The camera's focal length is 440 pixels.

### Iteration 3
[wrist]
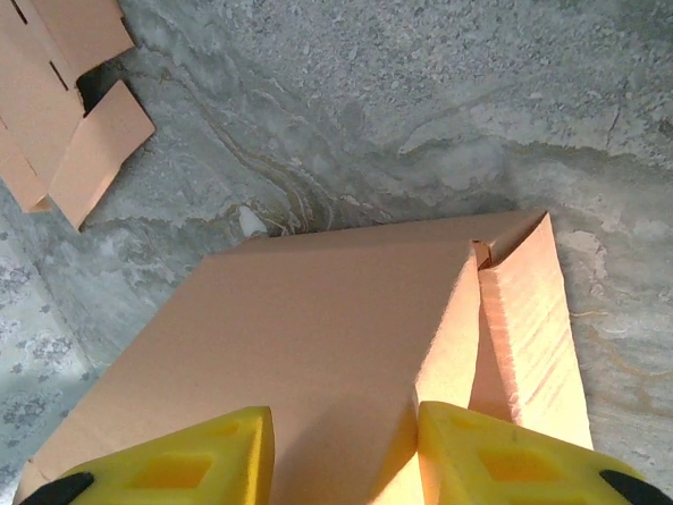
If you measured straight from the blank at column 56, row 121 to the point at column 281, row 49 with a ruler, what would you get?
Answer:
9 inches
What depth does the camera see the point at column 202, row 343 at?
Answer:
6 inches

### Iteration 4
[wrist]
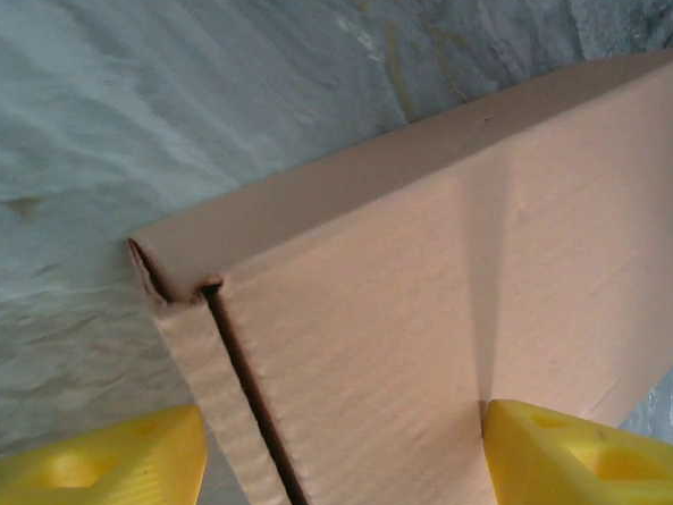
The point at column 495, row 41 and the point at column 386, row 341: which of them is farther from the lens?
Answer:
the point at column 495, row 41
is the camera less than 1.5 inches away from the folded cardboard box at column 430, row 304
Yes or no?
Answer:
no
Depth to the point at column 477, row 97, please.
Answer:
5 inches
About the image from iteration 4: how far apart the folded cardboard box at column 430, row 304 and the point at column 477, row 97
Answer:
3 inches
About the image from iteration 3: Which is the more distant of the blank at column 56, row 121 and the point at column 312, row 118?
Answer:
the blank at column 56, row 121
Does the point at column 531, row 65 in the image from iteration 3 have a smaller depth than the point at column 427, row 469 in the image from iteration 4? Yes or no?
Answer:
no
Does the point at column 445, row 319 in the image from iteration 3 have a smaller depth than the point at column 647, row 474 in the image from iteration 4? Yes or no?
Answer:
no
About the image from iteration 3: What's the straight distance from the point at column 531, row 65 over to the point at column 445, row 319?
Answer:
3 inches
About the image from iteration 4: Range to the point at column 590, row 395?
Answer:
5 inches
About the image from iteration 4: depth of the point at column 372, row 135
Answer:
4 inches
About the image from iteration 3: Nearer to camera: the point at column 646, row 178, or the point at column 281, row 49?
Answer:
the point at column 646, row 178
